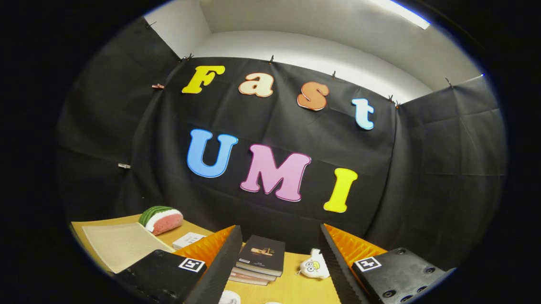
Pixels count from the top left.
Along the viewing direction, how far away is the point at (203, 112)? I need it in centimetres.
=> About 98.1 centimetres
Which one is deeper in the image, the point at (227, 146) or the point at (311, 278)?
=> The point at (227, 146)
Estimate the distance from the camera to the point at (164, 87). I need it in centimetres.
=> About 104.4 centimetres
Does the point at (262, 58) sit beyond the 48 centimetres mark from the camera? (Y/N)
=> Y
Estimate how far from the lens the point at (394, 78) is. I need it in centimetres.
=> About 114.9 centimetres
